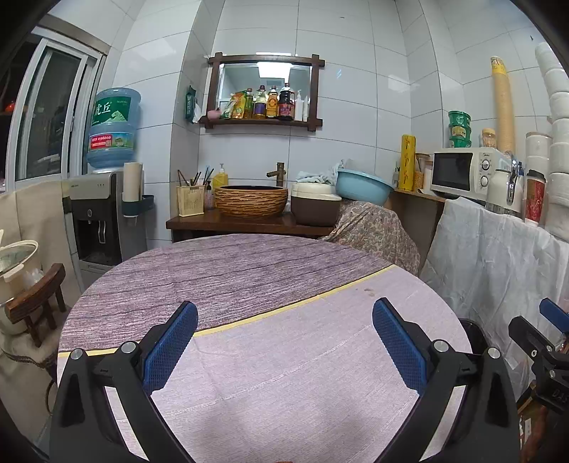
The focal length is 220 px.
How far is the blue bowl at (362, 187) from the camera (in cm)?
107.0
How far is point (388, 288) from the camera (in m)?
0.444
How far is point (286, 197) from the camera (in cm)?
107.5
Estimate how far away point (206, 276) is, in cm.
44.6
